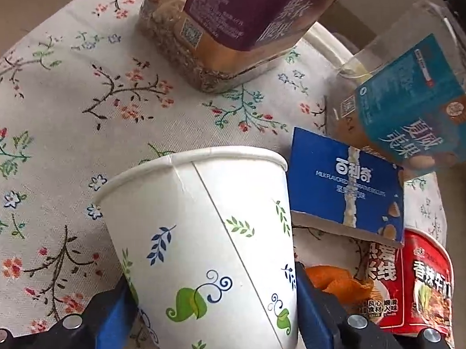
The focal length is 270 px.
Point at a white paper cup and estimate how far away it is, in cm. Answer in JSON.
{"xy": [203, 244], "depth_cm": 7.7}
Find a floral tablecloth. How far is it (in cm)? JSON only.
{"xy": [22, 129], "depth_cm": 11.9}
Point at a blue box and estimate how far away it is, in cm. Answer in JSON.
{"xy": [345, 187], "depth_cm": 15.5}
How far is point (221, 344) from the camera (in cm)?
7.5
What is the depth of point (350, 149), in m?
0.161
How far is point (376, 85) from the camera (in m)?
0.149
